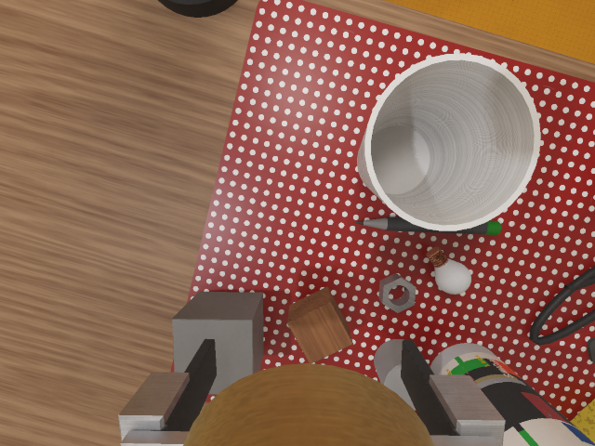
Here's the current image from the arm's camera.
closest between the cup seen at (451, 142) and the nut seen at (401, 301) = cup
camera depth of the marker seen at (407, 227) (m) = 0.245
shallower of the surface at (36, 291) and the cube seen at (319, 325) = cube seen at (319, 325)
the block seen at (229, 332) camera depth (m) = 0.213
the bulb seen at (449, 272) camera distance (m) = 0.238
